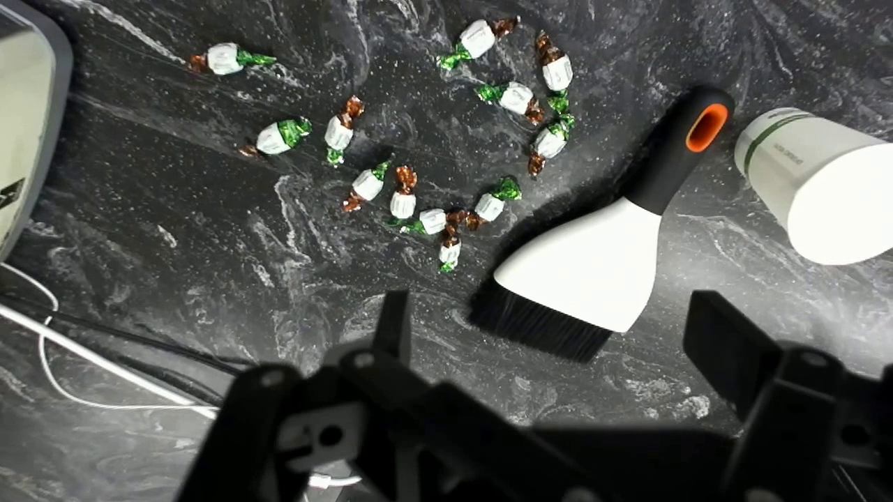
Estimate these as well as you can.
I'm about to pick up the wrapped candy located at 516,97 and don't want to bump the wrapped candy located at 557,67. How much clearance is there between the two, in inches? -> 0.5
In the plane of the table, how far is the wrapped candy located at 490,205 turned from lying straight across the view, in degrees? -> 35
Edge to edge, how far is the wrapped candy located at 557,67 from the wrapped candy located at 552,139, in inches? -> 0.9
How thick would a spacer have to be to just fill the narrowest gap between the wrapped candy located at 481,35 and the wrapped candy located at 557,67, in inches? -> 0.7
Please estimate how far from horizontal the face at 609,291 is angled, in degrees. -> 1
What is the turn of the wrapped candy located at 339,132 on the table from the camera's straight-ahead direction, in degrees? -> 26
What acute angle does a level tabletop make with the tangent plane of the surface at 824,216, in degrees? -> 4
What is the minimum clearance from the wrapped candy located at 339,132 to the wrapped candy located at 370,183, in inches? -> 0.7
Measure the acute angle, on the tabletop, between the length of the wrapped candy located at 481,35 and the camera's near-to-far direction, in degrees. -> 54
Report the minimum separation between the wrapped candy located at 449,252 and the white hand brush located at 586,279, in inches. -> 1.4
